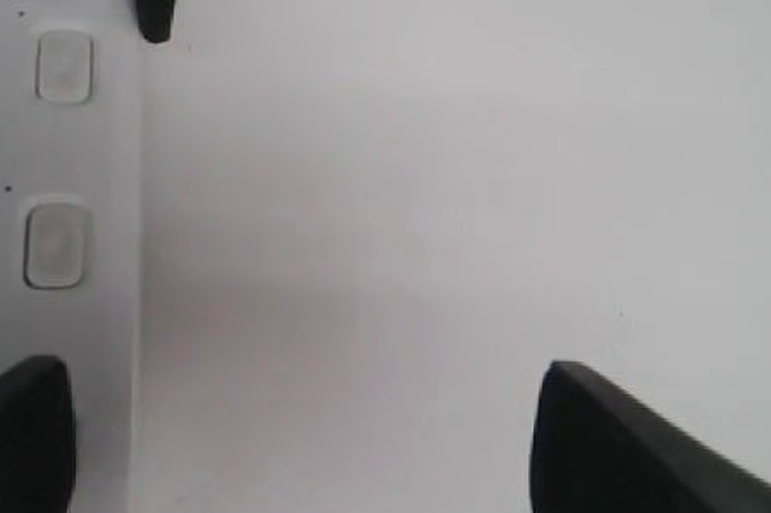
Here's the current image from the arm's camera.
Up or down in the image to point at the switch at [57, 228]? Use a full sentence. To point straight at the switch at [57, 228], the robot's hand shifts in its camera picture up.
Am I to the right of the switch at [57, 228], meaning I should slide left? (yes/no) yes
if the hand moves 100 mm straight ahead, does it still fall short of the switch at [57, 228]
(yes/no) no
